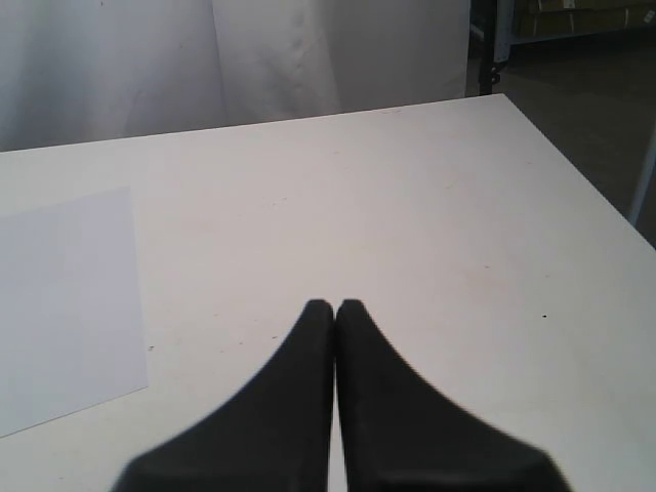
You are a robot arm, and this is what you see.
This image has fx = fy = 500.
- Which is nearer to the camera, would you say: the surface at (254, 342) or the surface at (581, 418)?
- the surface at (581, 418)
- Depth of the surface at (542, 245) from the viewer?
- 42.5 cm
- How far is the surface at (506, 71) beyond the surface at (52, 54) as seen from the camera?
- 220.3 cm
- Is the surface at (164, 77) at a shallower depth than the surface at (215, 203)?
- no
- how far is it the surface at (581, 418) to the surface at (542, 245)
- 16.4 cm
